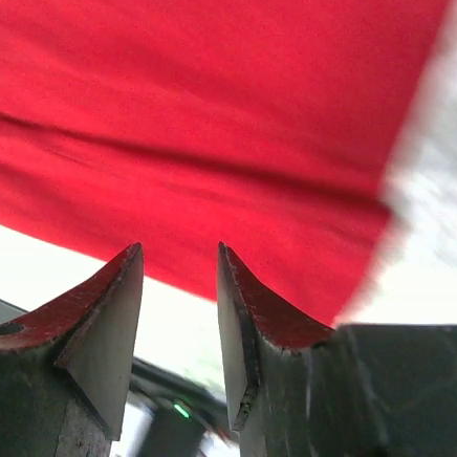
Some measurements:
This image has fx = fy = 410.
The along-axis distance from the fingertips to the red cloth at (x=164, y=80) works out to 7 centimeters.
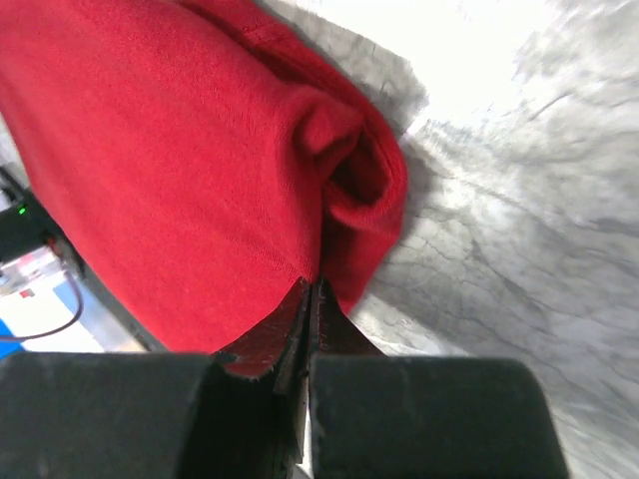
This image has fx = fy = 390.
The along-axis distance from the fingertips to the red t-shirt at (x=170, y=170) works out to 4 centimeters.
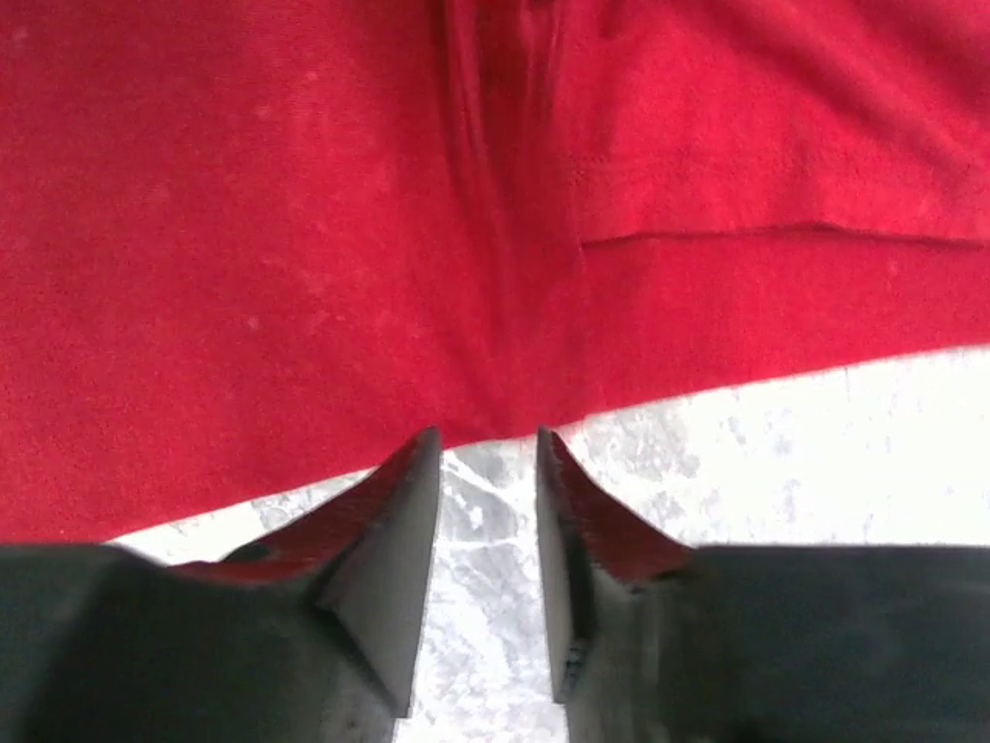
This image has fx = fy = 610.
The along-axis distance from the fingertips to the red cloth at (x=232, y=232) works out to 5 centimeters.
